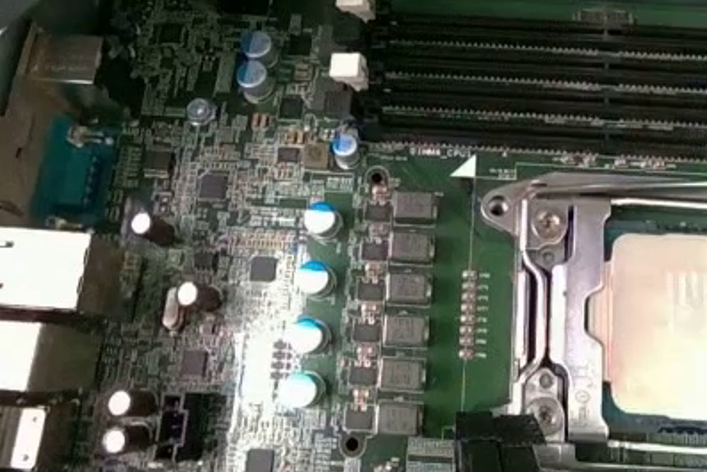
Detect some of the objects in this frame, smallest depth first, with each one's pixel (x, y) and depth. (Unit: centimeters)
cylindrical capacitor: [123, 439], 15.5 cm
cylindrical capacitor: [121, 401], 15.7 cm
cylindrical capacitor: [305, 389], 16.2 cm
cylindrical capacitor: [189, 294], 16.5 cm
cylindrical capacitor: [307, 333], 16.5 cm
cylindrical capacitor: [312, 278], 16.9 cm
cylindrical capacitor: [145, 225], 17.0 cm
cylindrical capacitor: [321, 219], 17.3 cm
cylindrical capacitor: [344, 146], 17.8 cm
cylindrical capacitor: [255, 82], 18.4 cm
cylindrical capacitor: [255, 45], 18.7 cm
cylindrical capacitor: [200, 113], 18.8 cm

